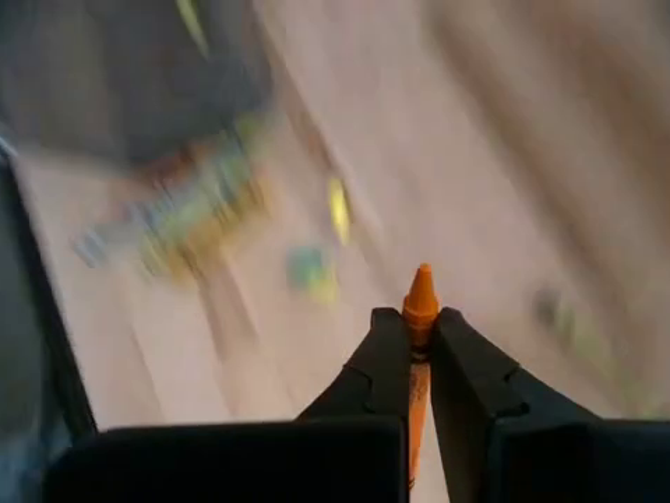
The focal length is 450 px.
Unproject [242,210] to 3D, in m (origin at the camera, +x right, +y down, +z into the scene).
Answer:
(-0.060, -0.027, 0.307)

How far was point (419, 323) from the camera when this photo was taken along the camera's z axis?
9.3 cm

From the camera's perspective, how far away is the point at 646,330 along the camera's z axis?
0.698 ft

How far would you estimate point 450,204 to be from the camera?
0.26 m

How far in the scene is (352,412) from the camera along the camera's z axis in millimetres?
60

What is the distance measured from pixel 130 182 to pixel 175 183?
0.04m

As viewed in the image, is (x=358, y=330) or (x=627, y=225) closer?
(x=627, y=225)

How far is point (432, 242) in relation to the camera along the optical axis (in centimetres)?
25.9

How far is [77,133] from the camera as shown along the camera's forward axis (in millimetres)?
370

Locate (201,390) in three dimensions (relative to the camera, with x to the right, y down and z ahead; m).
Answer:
(-0.084, 0.089, 0.298)

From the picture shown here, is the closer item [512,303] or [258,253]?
[512,303]

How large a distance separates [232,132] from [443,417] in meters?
0.28

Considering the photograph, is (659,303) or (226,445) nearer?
(226,445)

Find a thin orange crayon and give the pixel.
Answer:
(416,301)

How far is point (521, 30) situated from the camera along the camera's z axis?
0.26 meters

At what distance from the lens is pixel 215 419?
0.29m

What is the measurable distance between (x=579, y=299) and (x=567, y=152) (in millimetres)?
81

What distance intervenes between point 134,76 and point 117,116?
1.30 inches
